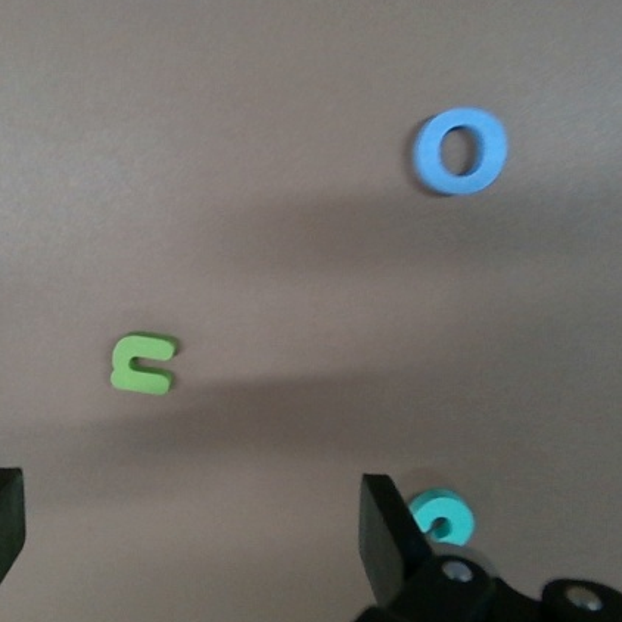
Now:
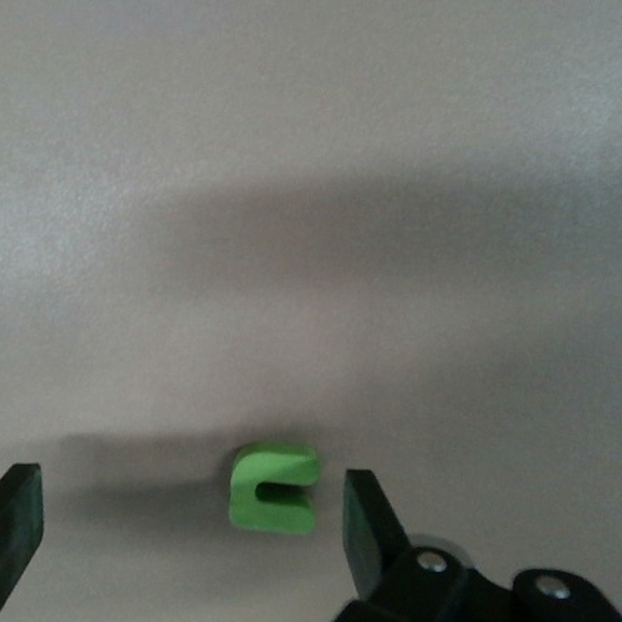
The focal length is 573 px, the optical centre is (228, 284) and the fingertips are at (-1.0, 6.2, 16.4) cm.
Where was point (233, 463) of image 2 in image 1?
[114, 345]
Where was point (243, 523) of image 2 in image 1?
[120, 385]
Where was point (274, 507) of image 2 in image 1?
[142, 374]
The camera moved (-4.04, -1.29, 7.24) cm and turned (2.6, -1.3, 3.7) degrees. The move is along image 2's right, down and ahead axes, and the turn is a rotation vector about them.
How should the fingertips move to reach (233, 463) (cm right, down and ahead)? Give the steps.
Same point in image 1: (114, 345)
Lens distortion: small
Without the rotation = (114, 345) rotated by (-2.6, 1.3, -3.7) degrees = (132, 378)
Disparity in x = 132 - 233 = -101 px
Pixels from centre = 132 - 228 = -96 px
Depth = (focal length × move right - pixels from centre × move ahead) / disparity = (573 × (-4.04) - (-96) × 7.24) / (-101) = (-2314.92 - (-695.04)) / (-101) = -1619.88 / (-101) = 16.0 cm
Right of the camera = (x - centre x) × depth / focal length = (233 - 228) × 16.0 / 573 = 0.1 cm
Down from the camera = (y - centre y) × depth / focal length = (463 - 284) × 16.0 / 573 = 5.0 cm
From the fingertips = (right, down, depth) - fingertips = (0.1, 5.0, 16.0) - (-1.0, 6.2, 16.4) = (1.1, -1.2, -0.4) cm
Between the fingers? maybe
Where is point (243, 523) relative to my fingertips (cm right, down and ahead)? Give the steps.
Same point in image 1: (120, 385)
Lens distortion: small
Without the rotation = (120, 385) rotated by (-2.6, 1.3, -3.7) degrees = (140, 418)
Disparity in y = 418 - 523 = -105 px
Pixels from centre = 418 - 284 = 134 px
Depth = (focal length × move down - pixels from centre × move ahead) / disparity = (573 × (-1.29) - 134 × 7.24) / (-105) = (-739.17 - 970.16) / (-105) = -1709.33 / (-105) = 16.3 cm
Right of the camera = (x - centre x) × depth / focal length = (243 - 228) × 16.3 / 573 = 0.4 cm
Down from the camera = (y - centre y) × depth / focal length = (523 - 284) × 16.3 / 573 = 6.8 cm
From the fingertips = (right, down, depth) - fingertips = (0.4, 6.8, 16.3) - (-1.0, 6.2, 16.4) = (1.4, 0.6, -0.1) cm
Between the fingers? yes
